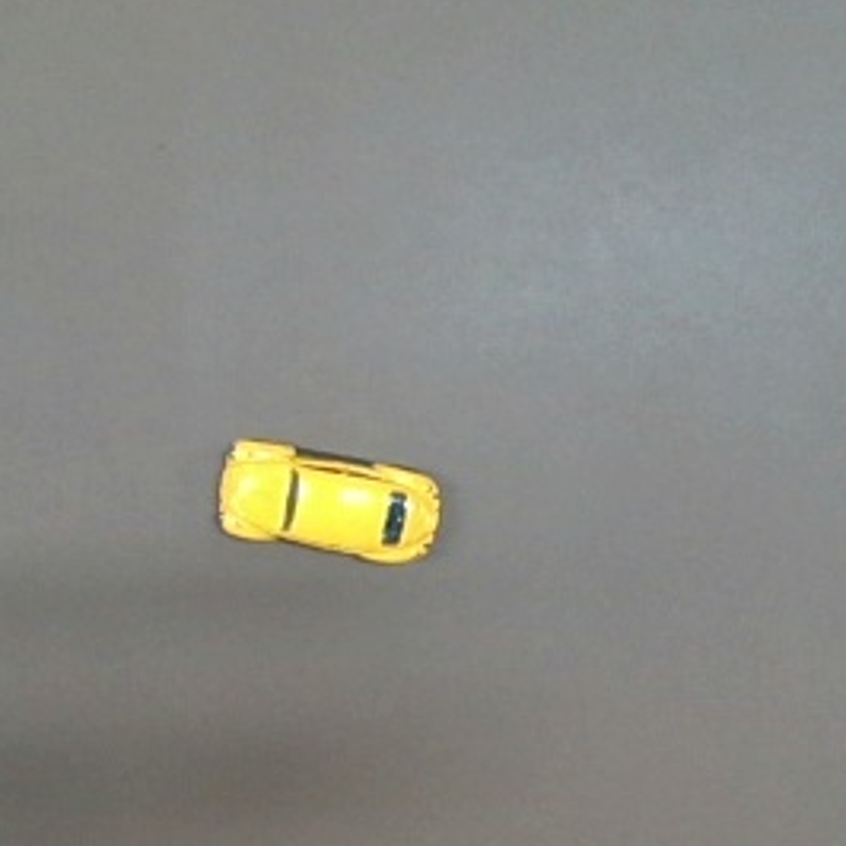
<question>Along whichever side is longest, how long is the yellow beetle car? I need it in inches.</question>
<answer>Approx. 4.1 inches.</answer>
<question>What does the yellow beetle car measure across? I need it in inches.</question>
<answer>Approx. 1.8 inches.</answer>
